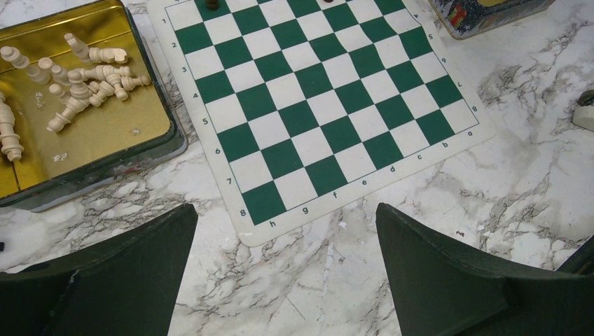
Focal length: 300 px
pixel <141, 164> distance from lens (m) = 0.310
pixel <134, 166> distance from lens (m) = 0.307
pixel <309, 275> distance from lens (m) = 0.309
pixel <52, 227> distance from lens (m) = 0.300
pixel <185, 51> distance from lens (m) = 0.364
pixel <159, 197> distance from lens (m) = 0.317
